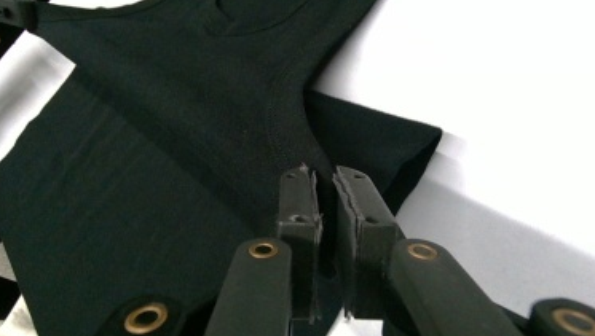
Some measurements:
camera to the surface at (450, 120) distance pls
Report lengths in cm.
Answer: 15.2 centimetres
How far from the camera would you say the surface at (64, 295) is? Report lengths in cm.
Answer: 21.7 centimetres
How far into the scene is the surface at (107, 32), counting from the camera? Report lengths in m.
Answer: 0.297 metres
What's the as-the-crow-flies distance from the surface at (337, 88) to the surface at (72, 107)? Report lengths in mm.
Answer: 260 millimetres
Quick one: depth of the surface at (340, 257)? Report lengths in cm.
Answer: 8.8 centimetres
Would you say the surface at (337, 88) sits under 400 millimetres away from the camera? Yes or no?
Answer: yes
